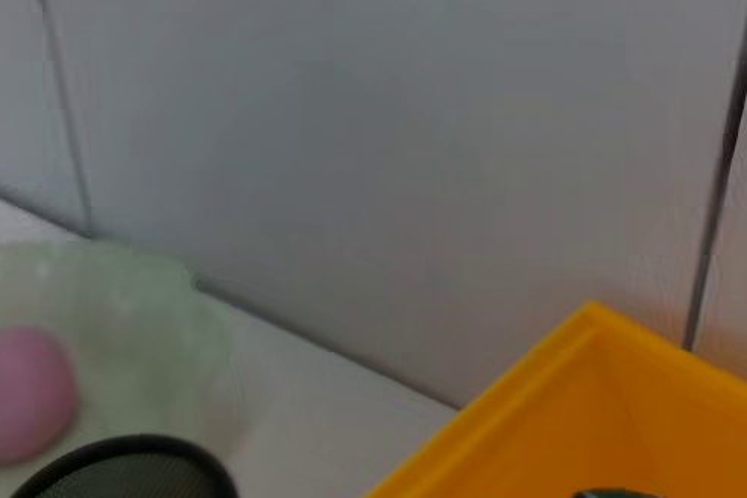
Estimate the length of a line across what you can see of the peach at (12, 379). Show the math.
Actual size ~ 6.4 cm
Endpoints: (12, 328), (12, 463)
Size in pixels = 463 - 328 = 135 px
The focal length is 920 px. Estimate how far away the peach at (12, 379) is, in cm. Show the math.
Distance = focal length * actual size / size in pixels = 920 * 6.4 / 135 = 43.6 cm
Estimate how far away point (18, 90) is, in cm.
60.2
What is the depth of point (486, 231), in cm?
43.4
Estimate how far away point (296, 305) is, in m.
0.538
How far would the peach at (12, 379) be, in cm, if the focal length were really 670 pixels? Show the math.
Distance = focal length * actual size / size in pixels = 670 * 6.4 / 135 = 31.8 cm
